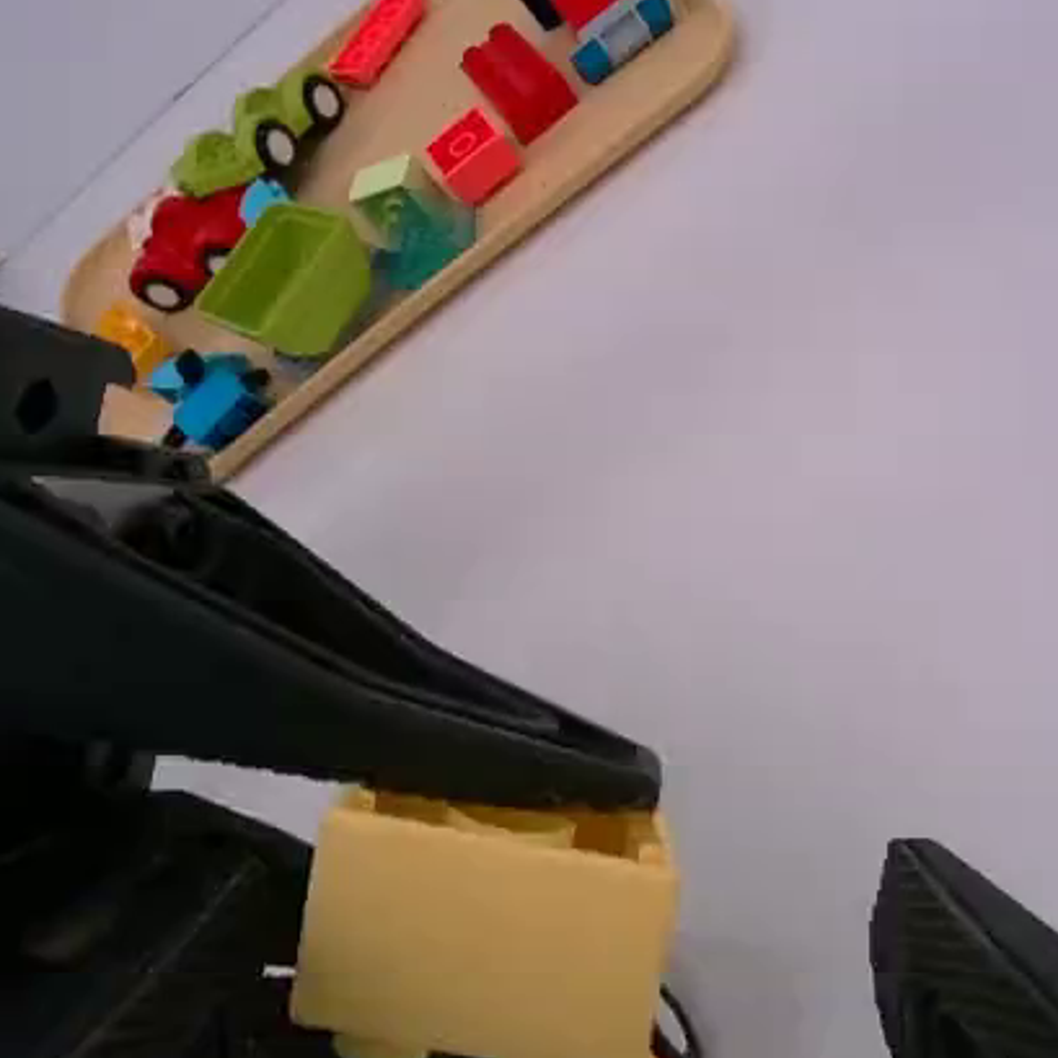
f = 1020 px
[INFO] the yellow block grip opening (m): 0.023
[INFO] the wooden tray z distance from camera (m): 0.430
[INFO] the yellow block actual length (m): 0.032
